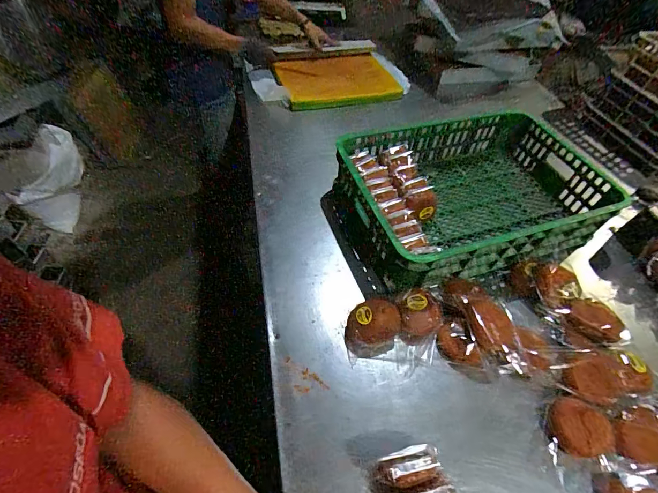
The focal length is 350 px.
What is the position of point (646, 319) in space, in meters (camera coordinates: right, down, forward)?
(0.710, 0.164, 0.784)

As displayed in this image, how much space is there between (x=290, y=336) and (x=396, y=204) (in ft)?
1.24

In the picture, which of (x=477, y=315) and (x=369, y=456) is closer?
(x=369, y=456)

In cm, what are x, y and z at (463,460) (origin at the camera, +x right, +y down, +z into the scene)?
(22.4, 35.5, 58.2)

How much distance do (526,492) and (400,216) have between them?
544 millimetres

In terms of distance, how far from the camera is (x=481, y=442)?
0.60 m

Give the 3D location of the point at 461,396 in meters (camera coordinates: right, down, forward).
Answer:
(0.243, 0.275, 0.643)

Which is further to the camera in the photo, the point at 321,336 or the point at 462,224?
the point at 462,224

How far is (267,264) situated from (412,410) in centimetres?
41.9

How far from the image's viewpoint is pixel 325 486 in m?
0.55

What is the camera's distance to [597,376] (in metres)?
0.63

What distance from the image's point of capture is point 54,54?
30.0cm

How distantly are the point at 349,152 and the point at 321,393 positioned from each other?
0.59 m

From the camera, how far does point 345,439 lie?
59.1 cm

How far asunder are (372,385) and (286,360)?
167mm

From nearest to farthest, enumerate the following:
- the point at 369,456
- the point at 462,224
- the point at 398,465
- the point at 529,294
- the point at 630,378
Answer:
the point at 398,465, the point at 369,456, the point at 630,378, the point at 529,294, the point at 462,224

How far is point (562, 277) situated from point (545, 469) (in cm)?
39.1

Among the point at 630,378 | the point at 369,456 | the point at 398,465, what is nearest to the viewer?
the point at 398,465

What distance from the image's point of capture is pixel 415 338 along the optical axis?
0.70 m

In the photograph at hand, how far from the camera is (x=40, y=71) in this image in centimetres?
30.7

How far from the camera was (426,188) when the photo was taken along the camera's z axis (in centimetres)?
85.5

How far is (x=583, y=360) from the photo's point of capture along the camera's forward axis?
0.64 m

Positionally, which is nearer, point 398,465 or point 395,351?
point 398,465
